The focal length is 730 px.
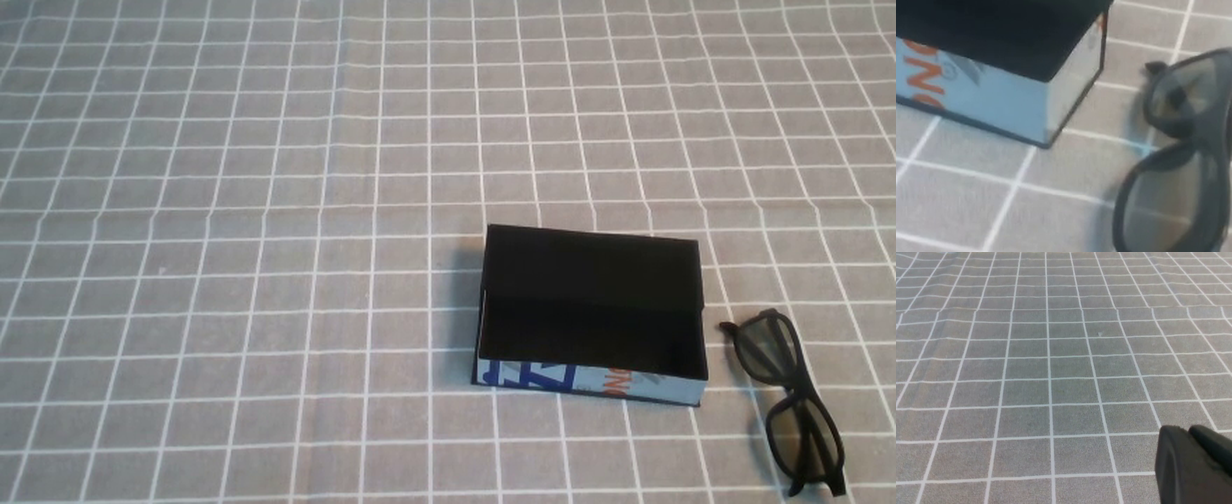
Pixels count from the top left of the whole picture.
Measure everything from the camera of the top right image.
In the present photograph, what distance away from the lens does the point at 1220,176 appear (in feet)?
0.935

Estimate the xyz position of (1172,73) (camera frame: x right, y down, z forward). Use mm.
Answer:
(53, -26, 362)

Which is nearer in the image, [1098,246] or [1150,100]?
[1098,246]

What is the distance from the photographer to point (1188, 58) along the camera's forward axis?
0.371 m

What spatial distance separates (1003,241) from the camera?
28.9cm

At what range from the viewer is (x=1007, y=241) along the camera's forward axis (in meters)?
0.289

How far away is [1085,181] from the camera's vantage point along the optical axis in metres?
0.315

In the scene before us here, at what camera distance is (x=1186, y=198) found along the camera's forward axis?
12.07 inches

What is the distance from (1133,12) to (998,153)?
13.9 cm

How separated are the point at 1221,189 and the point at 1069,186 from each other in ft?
0.220

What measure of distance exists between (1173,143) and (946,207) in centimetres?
9.8

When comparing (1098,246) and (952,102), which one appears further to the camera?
(952,102)

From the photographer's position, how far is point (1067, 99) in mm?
339

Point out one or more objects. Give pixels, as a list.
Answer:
- glasses [1170, 195]

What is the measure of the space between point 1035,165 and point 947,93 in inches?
2.10

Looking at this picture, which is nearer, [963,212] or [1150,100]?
[963,212]

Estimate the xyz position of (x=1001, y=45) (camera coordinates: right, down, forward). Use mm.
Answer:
(-28, -36, 329)

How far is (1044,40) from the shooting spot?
0.331 m
